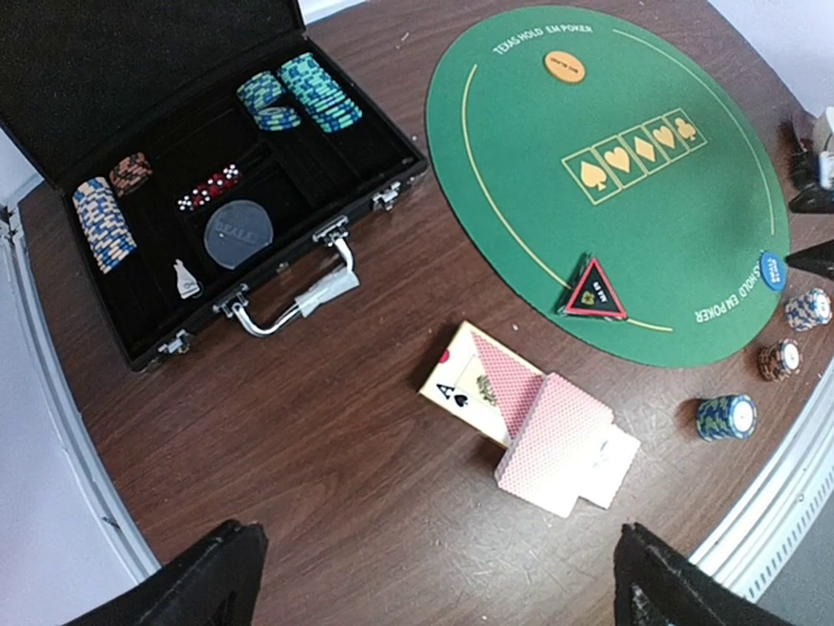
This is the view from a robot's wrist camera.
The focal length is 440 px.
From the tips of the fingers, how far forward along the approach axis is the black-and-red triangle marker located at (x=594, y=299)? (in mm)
279
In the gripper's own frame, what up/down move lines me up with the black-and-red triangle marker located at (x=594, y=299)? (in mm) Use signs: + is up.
-42
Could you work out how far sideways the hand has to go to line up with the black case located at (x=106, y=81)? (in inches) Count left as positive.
+11.4
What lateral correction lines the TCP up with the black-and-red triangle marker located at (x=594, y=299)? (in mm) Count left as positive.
-141
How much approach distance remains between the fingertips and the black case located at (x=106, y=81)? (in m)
0.273
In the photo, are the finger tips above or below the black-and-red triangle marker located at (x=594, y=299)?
below
